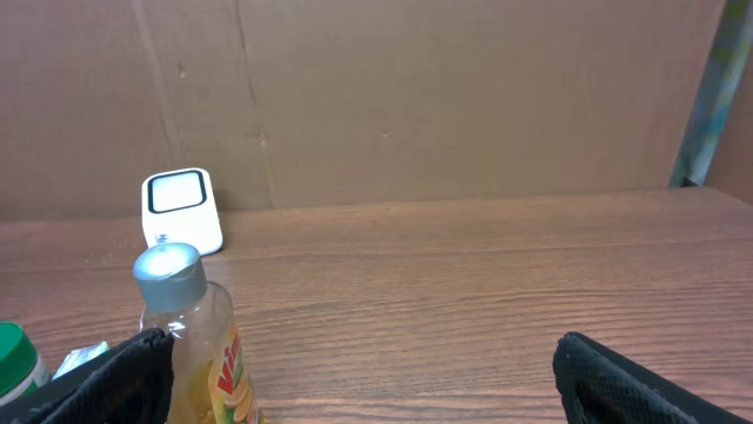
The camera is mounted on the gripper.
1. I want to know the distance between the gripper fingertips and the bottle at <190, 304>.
13.2 cm
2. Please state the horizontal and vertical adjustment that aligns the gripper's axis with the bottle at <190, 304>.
9.2 cm left; 5.0 cm down
